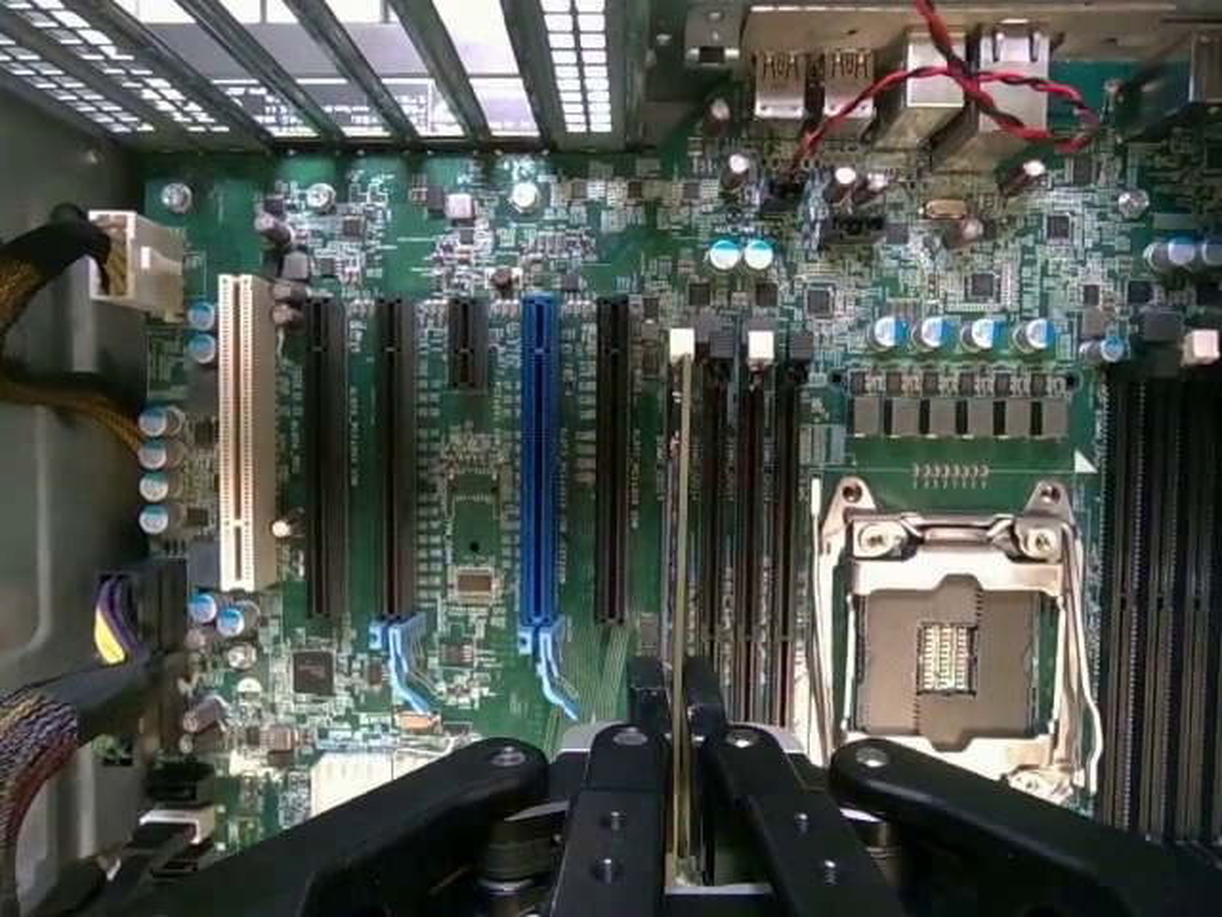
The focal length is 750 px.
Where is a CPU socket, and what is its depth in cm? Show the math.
Position in the image: (948, 639)
Edges: (811, 638), (1086, 641)
Apparent size = sqrt((1086 - 811)**2 + (641 - 638)**2) = 275 px
Physical size ~ 7.7 cm
Distance = focal length * physical size / apparent size = 750 * 7.7 / 275 = 21.0 cm
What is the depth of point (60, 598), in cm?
19.3
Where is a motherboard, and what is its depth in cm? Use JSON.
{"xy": [476, 518], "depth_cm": 21.5}
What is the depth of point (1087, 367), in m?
0.210
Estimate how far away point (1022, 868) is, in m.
0.083
